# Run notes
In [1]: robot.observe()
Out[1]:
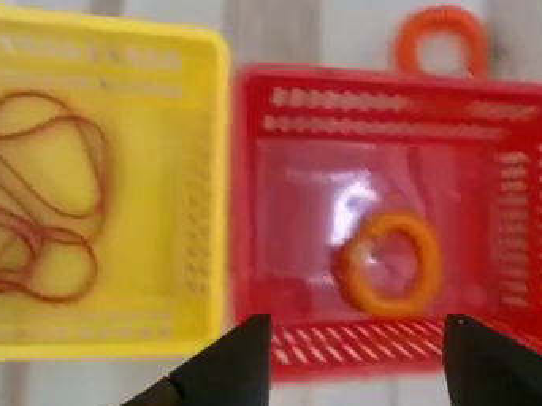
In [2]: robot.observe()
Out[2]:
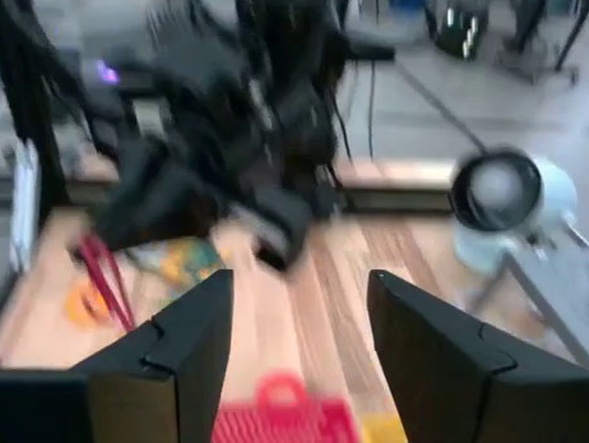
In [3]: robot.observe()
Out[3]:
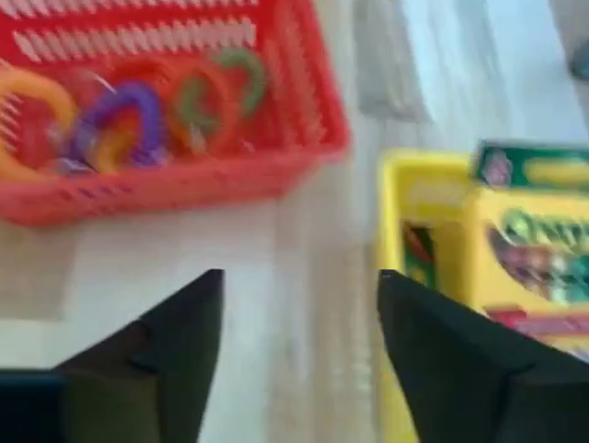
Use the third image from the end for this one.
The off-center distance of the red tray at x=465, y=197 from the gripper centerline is 68 mm to the right.
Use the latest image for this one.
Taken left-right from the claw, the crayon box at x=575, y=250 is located 98 mm to the right.
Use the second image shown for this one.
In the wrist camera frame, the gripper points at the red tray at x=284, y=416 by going down.
